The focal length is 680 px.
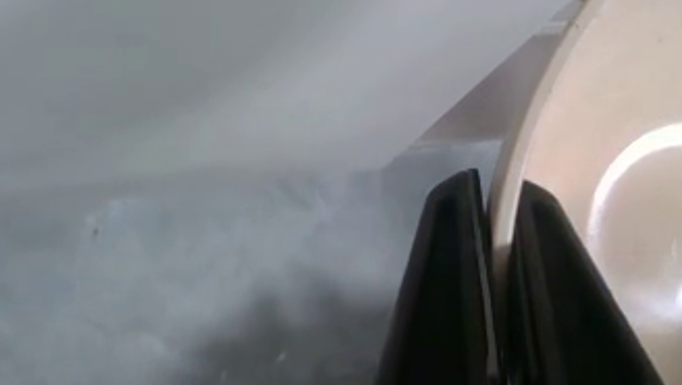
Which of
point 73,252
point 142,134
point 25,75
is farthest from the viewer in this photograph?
point 73,252

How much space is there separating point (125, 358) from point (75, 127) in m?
0.404

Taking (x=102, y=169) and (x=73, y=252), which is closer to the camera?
(x=102, y=169)

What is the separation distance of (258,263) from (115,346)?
0.541ft

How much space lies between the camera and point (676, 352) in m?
0.159

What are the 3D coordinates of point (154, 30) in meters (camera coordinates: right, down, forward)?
(-0.069, -0.061, 0.269)

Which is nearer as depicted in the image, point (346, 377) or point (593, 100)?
point (593, 100)

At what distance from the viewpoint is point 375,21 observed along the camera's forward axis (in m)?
0.305

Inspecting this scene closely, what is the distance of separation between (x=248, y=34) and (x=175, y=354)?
0.509m

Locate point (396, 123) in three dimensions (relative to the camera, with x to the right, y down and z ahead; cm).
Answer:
(4.4, -5.3, 52.6)

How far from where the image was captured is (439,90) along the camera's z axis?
0.454 meters

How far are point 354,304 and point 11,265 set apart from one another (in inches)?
13.61

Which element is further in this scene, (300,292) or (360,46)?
(300,292)

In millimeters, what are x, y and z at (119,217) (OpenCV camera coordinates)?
(-226, 27, 737)

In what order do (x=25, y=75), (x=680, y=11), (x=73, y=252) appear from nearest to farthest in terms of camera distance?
(x=680, y=11) → (x=25, y=75) → (x=73, y=252)

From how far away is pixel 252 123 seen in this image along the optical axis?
0.440 meters

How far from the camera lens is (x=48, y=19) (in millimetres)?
246

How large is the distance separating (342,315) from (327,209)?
0.401 ft

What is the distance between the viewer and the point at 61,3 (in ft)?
0.768

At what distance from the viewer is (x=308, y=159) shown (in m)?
0.593

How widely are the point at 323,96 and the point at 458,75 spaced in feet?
0.288

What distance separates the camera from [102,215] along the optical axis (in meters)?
0.735

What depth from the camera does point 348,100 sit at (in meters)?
0.430
